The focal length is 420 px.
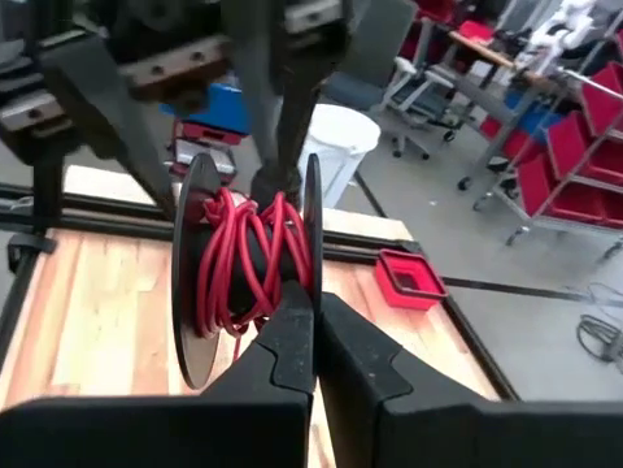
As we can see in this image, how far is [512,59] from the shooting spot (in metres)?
3.556

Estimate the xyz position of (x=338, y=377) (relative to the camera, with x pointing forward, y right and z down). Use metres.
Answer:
(0.077, 0.005, 0.026)

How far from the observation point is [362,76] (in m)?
3.019

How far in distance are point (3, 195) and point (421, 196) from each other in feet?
9.759

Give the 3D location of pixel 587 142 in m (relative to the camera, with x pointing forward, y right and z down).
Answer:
(2.918, 1.809, -0.604)

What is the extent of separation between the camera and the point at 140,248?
662 millimetres

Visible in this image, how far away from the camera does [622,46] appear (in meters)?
2.862

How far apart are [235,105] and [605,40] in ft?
8.480

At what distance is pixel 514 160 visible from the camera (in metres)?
3.373

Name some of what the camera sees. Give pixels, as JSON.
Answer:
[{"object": "red cord", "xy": [245, 265]}]

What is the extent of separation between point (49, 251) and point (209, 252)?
1.930 ft

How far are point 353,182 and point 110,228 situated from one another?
8.161 ft

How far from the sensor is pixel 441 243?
2.803m

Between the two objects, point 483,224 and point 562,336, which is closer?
point 562,336

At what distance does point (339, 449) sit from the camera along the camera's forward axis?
79 millimetres

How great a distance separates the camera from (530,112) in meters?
3.361

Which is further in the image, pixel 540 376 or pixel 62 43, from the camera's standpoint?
pixel 540 376

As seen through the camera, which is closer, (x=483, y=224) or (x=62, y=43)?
(x=62, y=43)
